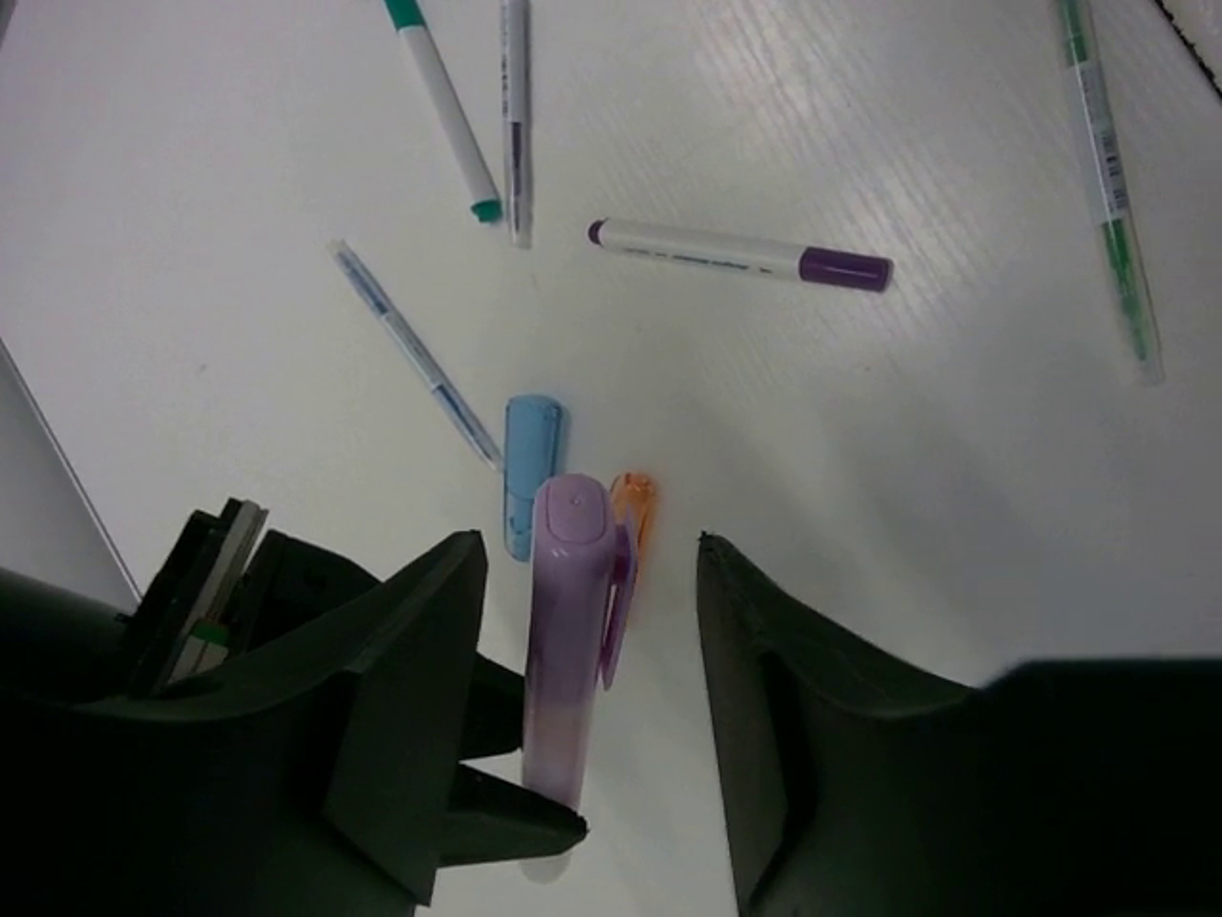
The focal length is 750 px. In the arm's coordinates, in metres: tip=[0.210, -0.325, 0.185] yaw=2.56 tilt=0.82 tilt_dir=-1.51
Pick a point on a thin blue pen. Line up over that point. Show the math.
Thin blue pen: at (411, 352)
Going straight down, the gripper lands at: (584, 552)
Gap right in the image ≈ -0.220 m
Gap up in the image ≈ 0.014 m
Image right, in the arm's axes = (cos(yaw), sin(yaw)) = (cos(2.56), sin(2.56)) = (-0.836, 0.549)
Image up, in the arm's axes = (-sin(yaw), cos(yaw)) = (-0.549, -0.836)
Move = gap right * image right + gap up * image up = -0.220 * (-0.836, 0.549) + 0.014 * (-0.549, -0.836) = (0.176, -0.132) m
New position = tip + move = (0.210, -0.325) + (0.176, -0.132) = (0.386, -0.457) m
Length of the move = sqrt(0.176^2 + (-0.132)^2) = 0.220 m
Lined up to begin with (within 0.02 m)? 0.220 >= 0.02, so no
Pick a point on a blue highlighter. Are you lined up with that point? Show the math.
Blue highlighter: at (529, 469)
Going straight down, the gripper lands at: (584, 552)
Gap right in the image ≈ -0.141 m
Gap up in the image ≈ -0.037 m, after correcting for the viewing angle (in raw pixels, the point is above the landing spot)
Image right, in the arm's axes = (cos(yaw), sin(yaw)) = (cos(2.56), sin(2.56)) = (-0.836, 0.549)
Image up, in the arm's axes = (-sin(yaw), cos(yaw)) = (-0.549, -0.836)
Move = gap right * image right + gap up * image up = -0.141 * (-0.836, 0.549) + (-0.037) * (-0.549, -0.836) = (0.138, -0.046) m
New position = tip + move = (0.210, -0.325) + (0.138, -0.046) = (0.348, -0.371) m
Length of the move = sqrt(0.138^2 + (-0.046)^2) = 0.145 m
Lined up (within 0.02 m)? 0.145 >= 0.02, so no
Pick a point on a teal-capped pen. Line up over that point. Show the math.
Teal-capped pen: at (443, 106)
Going straight down, the gripper lands at: (584, 552)
Gap right in the image ≈ -0.184 m
Gap up in the image ≈ 0.128 m
Image right, in the arm's axes = (cos(yaw), sin(yaw)) = (cos(2.56), sin(2.56)) = (-0.836, 0.549)
Image up, in the arm's axes = (-sin(yaw), cos(yaw)) = (-0.549, -0.836)
Move = gap right * image right + gap up * image up = -0.184 * (-0.836, 0.549) + 0.128 * (-0.549, -0.836) = (0.084, -0.208) m
New position = tip + move = (0.210, -0.325) + (0.084, -0.208) = (0.294, -0.533) m
Length of the move = sqrt(0.084^2 + (-0.208)^2) = 0.224 m
Lined up to begin with (within 0.02 m)? 0.224 >= 0.02, so no
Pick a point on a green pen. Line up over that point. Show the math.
Green pen: at (1108, 172)
Going straight down, the gripper lands at: (584, 552)
Gap right in the image ≈ 0.078 m
Gap up in the image ≈ 0.083 m
Image right, in the arm's axes = (cos(yaw), sin(yaw)) = (cos(2.56), sin(2.56)) = (-0.836, 0.549)
Image up, in the arm's axes = (-sin(yaw), cos(yaw)) = (-0.549, -0.836)
Move = gap right * image right + gap up * image up = 0.078 * (-0.836, 0.549) + 0.083 * (-0.549, -0.836) = (-0.111, -0.027) m
New position = tip + move = (0.210, -0.325) + (-0.111, -0.027) = (0.099, -0.352) m
Length of the move = sqrt((-0.111)^2 + (-0.027)^2) = 0.114 m
Lined up to begin with (within 0.02 m)? 0.114 >= 0.02, so no
